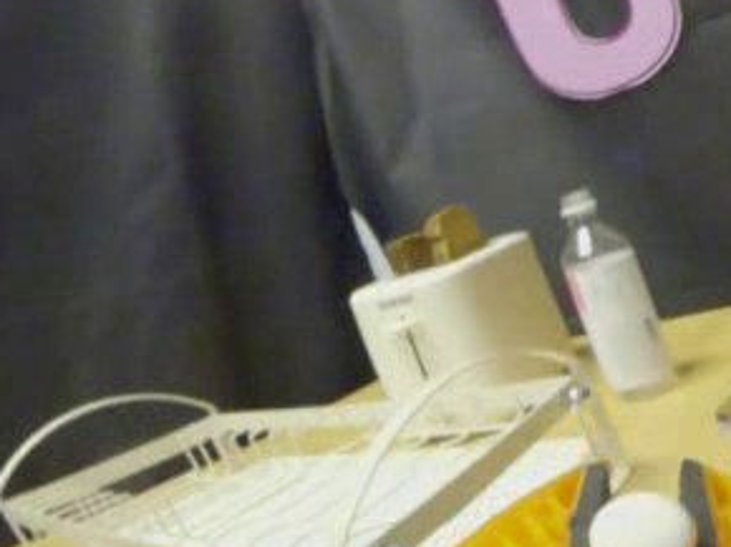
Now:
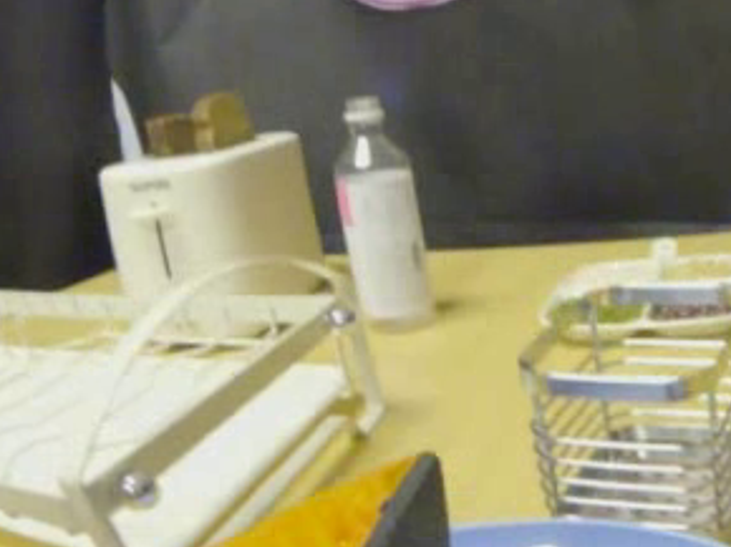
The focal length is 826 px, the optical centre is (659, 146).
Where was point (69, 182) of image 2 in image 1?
[330, 308]
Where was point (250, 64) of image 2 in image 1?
[477, 173]
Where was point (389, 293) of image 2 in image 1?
[629, 365]
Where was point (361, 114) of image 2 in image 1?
[577, 206]
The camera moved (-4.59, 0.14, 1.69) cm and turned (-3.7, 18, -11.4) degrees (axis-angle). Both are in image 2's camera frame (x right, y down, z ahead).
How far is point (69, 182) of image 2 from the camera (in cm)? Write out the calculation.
Same point in image 1: (330, 308)
Lens distortion: too large to triangulate
Depth: about 90.8 cm
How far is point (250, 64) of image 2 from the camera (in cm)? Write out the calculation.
Same point in image 1: (477, 173)
Lens distortion: too large to triangulate
Depth: about 102.3 cm
